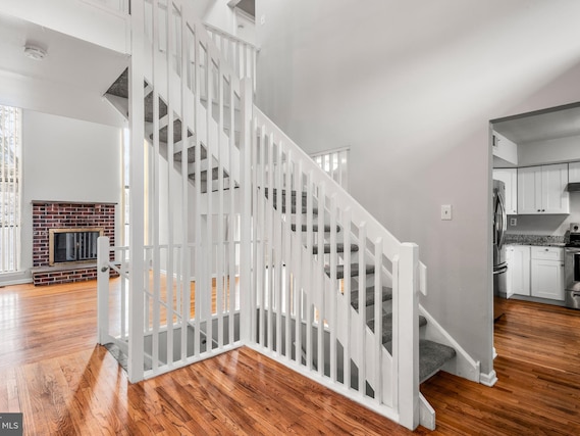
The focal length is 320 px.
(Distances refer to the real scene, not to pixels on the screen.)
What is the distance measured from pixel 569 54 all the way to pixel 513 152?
3.49m

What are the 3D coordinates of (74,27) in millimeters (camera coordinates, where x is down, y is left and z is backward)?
(-1247, 1409, -2008)

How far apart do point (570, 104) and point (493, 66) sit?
0.55 meters

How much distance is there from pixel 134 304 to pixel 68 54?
185 cm

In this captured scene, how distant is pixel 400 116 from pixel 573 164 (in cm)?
366

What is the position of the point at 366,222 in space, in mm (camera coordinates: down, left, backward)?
(26, -485, -2034)

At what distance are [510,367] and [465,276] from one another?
90cm

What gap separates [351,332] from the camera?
210 centimetres

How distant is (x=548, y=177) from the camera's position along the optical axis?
4985 mm

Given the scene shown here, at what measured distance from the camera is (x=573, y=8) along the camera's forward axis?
205cm

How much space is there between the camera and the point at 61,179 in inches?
229

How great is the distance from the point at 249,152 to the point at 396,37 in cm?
169

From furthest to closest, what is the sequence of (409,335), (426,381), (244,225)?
(244,225)
(426,381)
(409,335)

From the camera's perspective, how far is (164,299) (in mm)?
4738

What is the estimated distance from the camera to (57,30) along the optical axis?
193 cm

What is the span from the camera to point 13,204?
5416 mm

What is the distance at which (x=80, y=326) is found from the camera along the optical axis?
3.44 metres

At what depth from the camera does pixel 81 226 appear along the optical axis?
6083 millimetres

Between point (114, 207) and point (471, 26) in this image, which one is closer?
point (471, 26)

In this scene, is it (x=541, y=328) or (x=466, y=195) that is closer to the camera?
(x=466, y=195)

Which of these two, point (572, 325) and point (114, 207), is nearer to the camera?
point (572, 325)

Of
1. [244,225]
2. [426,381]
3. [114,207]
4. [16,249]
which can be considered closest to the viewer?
[426,381]

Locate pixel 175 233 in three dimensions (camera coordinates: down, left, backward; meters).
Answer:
(0.33, 2.48, -6.74)
